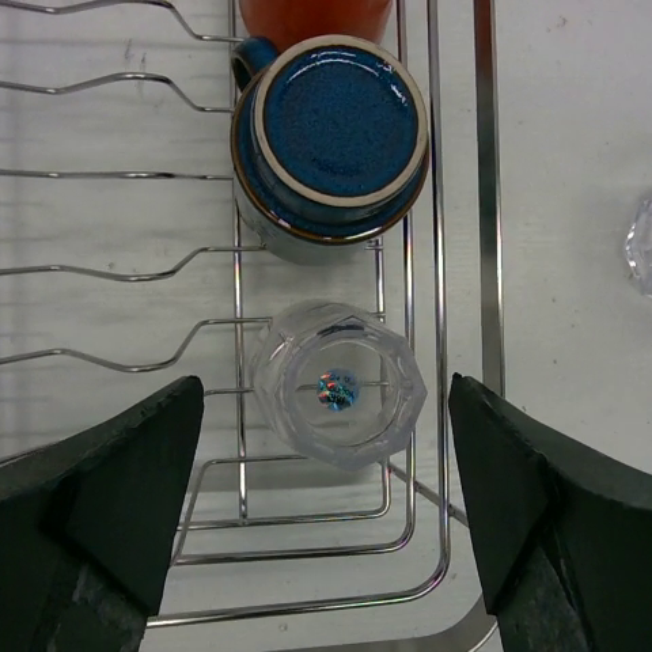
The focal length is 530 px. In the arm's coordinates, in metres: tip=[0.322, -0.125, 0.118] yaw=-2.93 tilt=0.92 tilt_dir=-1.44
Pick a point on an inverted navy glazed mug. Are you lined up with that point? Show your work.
Inverted navy glazed mug: at (329, 143)
Spot straight below the gripper: (319, 414)
Error right in the picture ≈ 0.001 m
Error up in the picture ≈ 0.076 m
Picture right, in the arm's axes = (cos(yaw), sin(yaw)) = (cos(-2.93), sin(-2.93)) = (-0.978, -0.210)
Picture up, in the arm's axes = (-sin(yaw), cos(yaw)) = (0.210, -0.978)
Move = error right × picture right + error up × picture up = 0.001 × (-0.978, -0.210) + 0.076 × (0.210, -0.978) = (0.015, -0.075) m
New position = tip + move = (0.322, -0.125) + (0.015, -0.075) = (0.337, -0.200) m
Length of the move = √(0.015² + (-0.075)²) = 0.076 m
Lined up (within 0.02 m)? 0.076 ≥ 0.02, so no
